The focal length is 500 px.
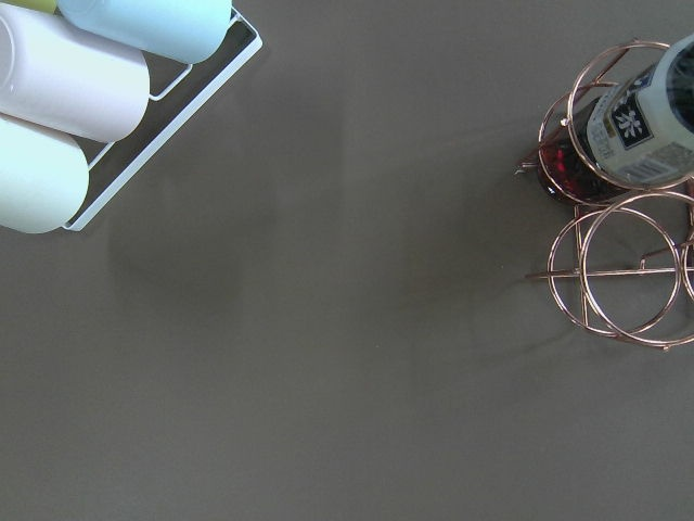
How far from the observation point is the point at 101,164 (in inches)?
16.94

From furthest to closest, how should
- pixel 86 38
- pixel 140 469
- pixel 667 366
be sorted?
pixel 140 469
pixel 667 366
pixel 86 38

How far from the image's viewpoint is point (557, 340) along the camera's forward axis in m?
0.397

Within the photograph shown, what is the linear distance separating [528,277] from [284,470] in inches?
9.79

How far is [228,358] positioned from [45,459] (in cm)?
18.0

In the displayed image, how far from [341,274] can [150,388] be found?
18.5cm

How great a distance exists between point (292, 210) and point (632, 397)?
0.307 m

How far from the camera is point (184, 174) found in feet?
1.399

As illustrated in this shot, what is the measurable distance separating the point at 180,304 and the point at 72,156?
144 mm

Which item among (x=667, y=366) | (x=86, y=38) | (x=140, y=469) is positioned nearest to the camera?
(x=86, y=38)

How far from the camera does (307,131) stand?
1.377 feet

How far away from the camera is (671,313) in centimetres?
39.2

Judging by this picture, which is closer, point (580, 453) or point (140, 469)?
point (580, 453)

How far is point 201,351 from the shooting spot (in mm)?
418

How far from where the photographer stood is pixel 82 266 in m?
0.430

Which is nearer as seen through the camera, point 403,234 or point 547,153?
point 547,153

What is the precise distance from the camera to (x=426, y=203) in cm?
40.9

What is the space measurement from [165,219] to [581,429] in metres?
0.376

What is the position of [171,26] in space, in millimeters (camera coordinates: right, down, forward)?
(-109, -146, 311)

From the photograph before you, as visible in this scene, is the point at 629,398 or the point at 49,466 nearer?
the point at 629,398

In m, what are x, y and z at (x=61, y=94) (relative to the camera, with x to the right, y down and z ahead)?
(-0.169, -0.099, 0.296)

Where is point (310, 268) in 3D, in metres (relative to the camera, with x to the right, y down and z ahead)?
(-0.030, 0.004, 0.414)

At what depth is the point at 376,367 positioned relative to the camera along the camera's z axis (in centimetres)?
40.6
